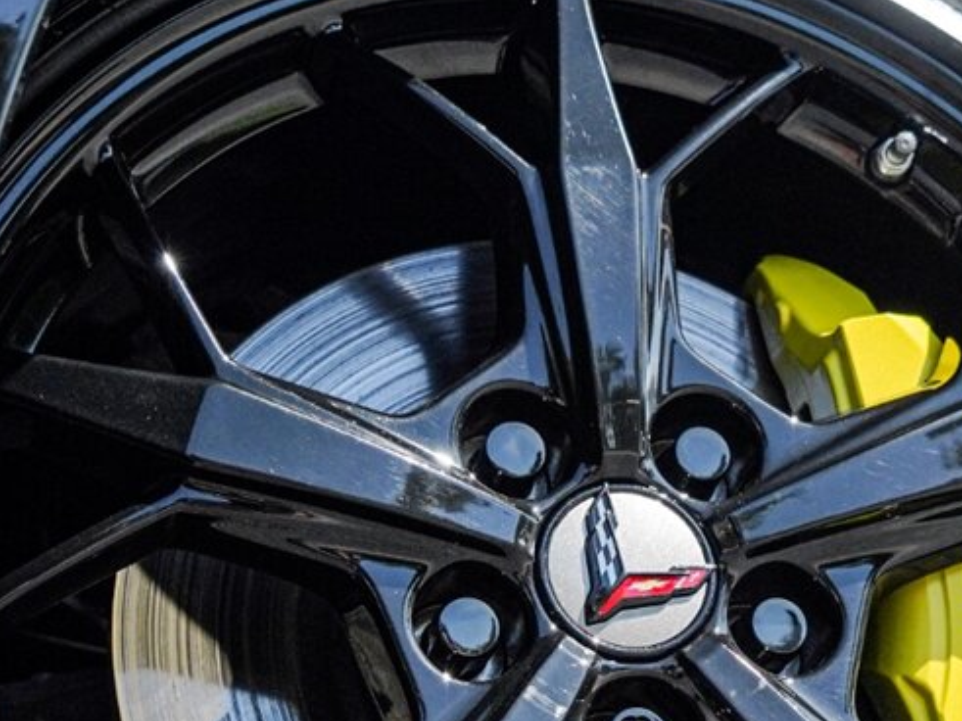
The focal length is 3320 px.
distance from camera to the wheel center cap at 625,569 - 119.4 centimetres
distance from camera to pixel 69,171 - 117.2 centimetres
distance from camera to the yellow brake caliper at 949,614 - 130.1 centimetres
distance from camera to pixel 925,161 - 128.5 centimetres
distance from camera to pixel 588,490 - 119.9 centimetres
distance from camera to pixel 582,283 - 120.8 centimetres
